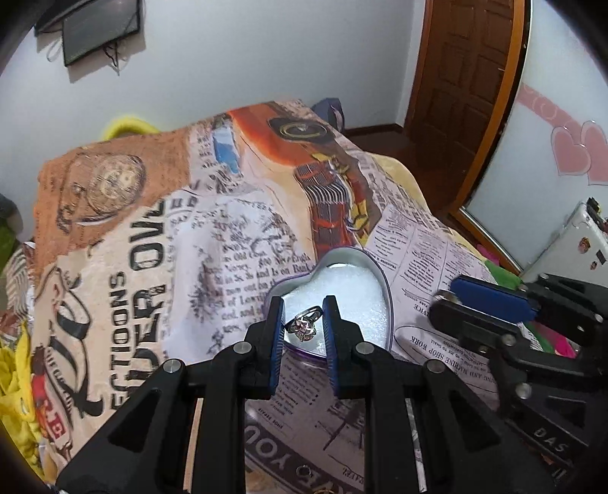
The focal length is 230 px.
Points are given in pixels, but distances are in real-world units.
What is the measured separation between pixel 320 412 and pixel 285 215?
0.191m

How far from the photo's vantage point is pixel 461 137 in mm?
1317

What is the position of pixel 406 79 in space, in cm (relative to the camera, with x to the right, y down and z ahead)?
(85.2, -137.9, 145.8)

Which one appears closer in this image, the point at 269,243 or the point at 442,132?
the point at 269,243

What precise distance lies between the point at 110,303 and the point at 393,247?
298 millimetres

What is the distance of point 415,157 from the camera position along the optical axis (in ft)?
5.236

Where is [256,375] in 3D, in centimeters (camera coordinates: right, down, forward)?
(-1.6, 4.4, 6.9)

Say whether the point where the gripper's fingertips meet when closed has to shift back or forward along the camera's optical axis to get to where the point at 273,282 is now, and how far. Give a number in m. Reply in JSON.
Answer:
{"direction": "forward", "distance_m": 0.074}

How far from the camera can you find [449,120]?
1.342 metres

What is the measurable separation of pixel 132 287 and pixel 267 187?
0.193m

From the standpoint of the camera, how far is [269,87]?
1.089m

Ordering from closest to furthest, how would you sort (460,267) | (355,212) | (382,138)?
(460,267) < (355,212) < (382,138)

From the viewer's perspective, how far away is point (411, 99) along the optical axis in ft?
5.044

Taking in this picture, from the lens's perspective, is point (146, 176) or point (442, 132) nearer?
point (146, 176)

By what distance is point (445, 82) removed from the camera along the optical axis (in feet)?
3.911

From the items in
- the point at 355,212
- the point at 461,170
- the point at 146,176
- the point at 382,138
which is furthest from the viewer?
the point at 382,138

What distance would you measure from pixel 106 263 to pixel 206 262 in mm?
119

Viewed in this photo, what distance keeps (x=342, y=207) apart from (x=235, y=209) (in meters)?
0.129

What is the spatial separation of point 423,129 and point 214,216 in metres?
1.983

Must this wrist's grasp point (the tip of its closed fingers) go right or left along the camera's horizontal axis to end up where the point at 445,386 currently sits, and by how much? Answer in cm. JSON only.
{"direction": "right", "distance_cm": 4.5}

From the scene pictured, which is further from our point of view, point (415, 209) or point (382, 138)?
point (382, 138)

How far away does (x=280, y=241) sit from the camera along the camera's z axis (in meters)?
0.226

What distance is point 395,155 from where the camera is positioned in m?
1.580

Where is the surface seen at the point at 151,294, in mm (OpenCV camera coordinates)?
(-139, 45, 176)

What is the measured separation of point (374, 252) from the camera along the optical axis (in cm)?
23.4

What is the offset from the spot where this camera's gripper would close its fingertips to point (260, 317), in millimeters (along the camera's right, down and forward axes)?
(-37, 26, 58)

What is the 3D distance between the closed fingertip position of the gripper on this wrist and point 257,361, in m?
0.059
